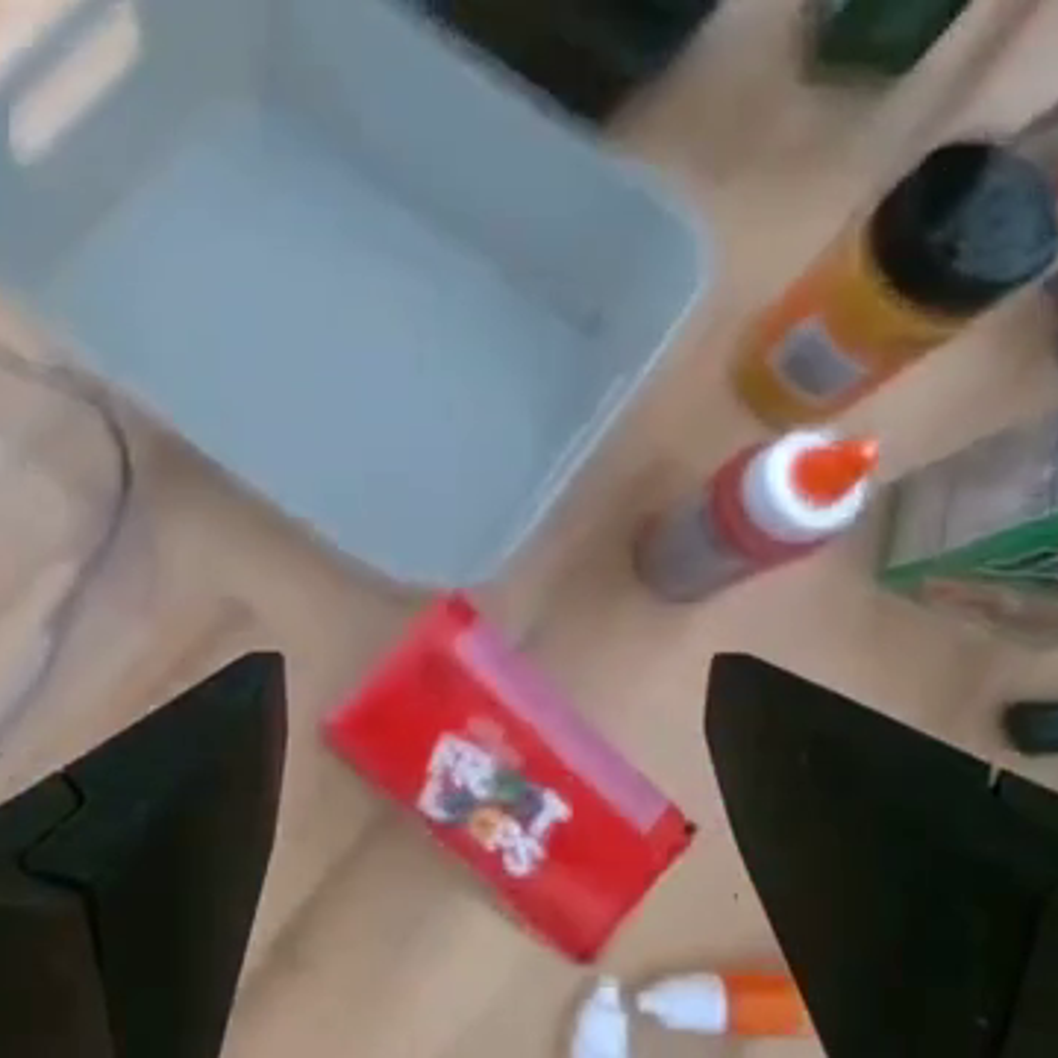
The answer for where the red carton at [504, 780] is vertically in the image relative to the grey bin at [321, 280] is down.
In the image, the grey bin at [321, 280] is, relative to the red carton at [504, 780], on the left.
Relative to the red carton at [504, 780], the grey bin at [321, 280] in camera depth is farther.
